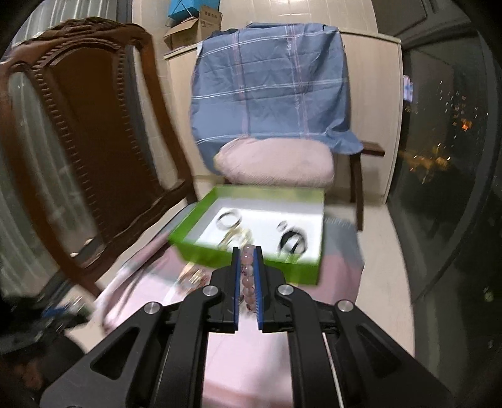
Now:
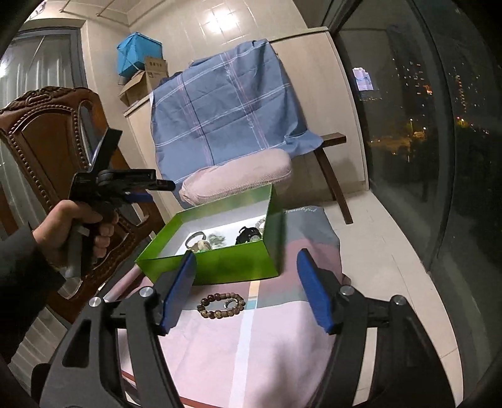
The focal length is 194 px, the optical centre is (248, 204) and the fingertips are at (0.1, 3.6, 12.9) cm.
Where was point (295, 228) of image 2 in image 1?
[332, 242]
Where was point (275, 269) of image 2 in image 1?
[315, 282]
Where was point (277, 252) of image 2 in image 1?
[319, 265]
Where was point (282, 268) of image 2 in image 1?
[318, 280]
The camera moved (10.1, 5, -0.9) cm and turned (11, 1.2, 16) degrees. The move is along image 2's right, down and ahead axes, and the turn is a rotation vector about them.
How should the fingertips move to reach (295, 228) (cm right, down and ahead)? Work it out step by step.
Match in image 1: (332, 242)
Lens distortion: too large to triangulate
Estimated depth ~ 36.1 cm
Right of the camera ~ 8.9 cm
Down from the camera ~ 4.6 cm
Offset = (right, down, depth) - fingertips = (8.9, 4.6, 36.1) - (0.1, 3.6, 12.9) = (8.8, 1.0, 23.2) cm
Would the fingertips close on that exact spot? no
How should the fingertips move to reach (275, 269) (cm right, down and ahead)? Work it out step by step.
Match in image 1: (315, 282)
Lens distortion: too large to triangulate
Estimated depth ~ 26.5 cm
Right of the camera ~ 4.0 cm
Down from the camera ~ 9.4 cm
Offset = (right, down, depth) - fingertips = (4.0, 9.4, 26.5) - (0.1, 3.6, 12.9) = (3.9, 5.8, 13.6) cm
Would the fingertips close on that exact spot? no
